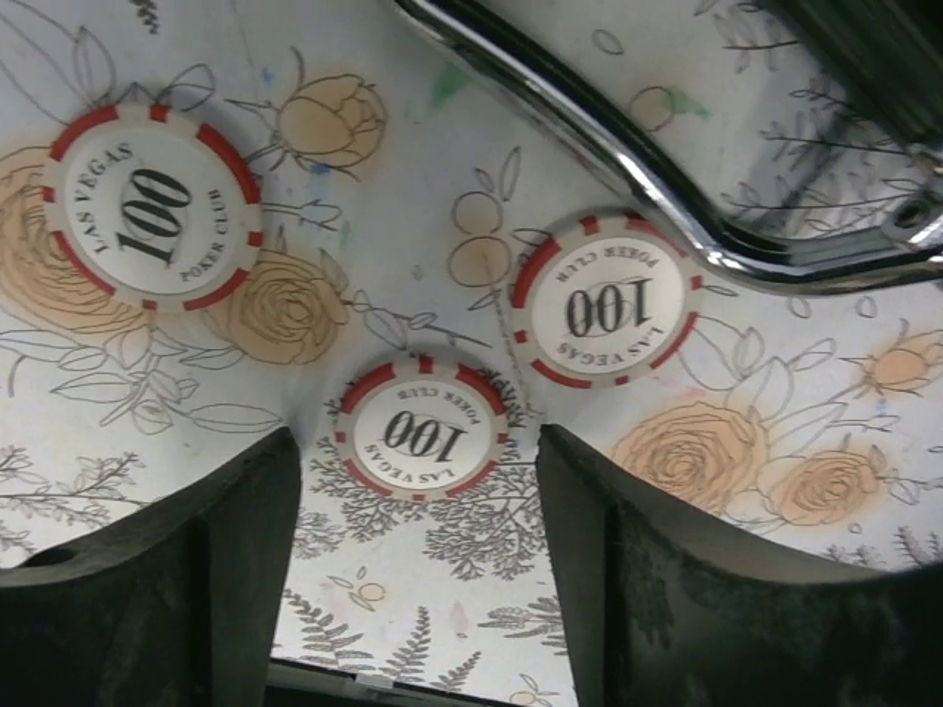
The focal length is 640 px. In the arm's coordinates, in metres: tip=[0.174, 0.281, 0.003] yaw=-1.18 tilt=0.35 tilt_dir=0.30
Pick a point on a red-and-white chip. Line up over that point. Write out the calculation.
Red-and-white chip: at (148, 180)
Where the gripper would land: (417, 432)
Gap right in the image ≈ -0.049 m
Gap up in the image ≈ 0.062 m
Image right, in the arm's axes = (cos(yaw), sin(yaw)) = (cos(-1.18), sin(-1.18)) = (0.381, -0.925)
Image up, in the arm's axes = (-sin(yaw), cos(yaw)) = (0.925, 0.381)
Move = gap right × image right + gap up × image up = -0.049 × (0.381, -0.925) + 0.062 × (0.925, 0.381) = (0.039, 0.069) m
Target = tip + move = (0.174, 0.281) + (0.039, 0.069) = (0.213, 0.350) m
Distance to move = √(0.039² + 0.069²) = 0.079 m
Lined up before moving (within 0.02 m)? 0.079 ≥ 0.02, so no
